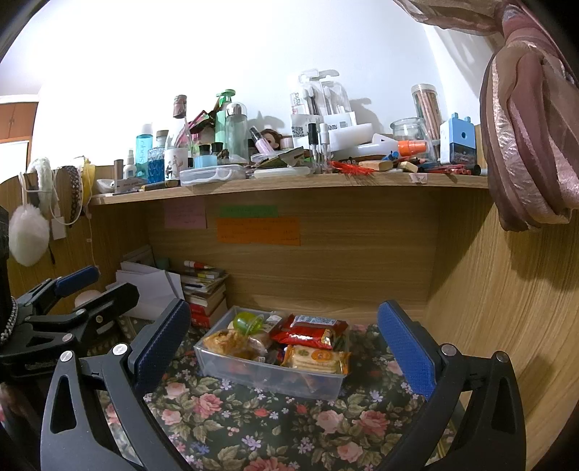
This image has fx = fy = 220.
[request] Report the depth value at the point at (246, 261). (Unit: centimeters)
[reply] 53.5 cm
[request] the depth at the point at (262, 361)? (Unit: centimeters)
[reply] 33.0 cm
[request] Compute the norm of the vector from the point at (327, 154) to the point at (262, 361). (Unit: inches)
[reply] 12.7 in
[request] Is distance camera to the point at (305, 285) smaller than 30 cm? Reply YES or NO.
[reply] NO
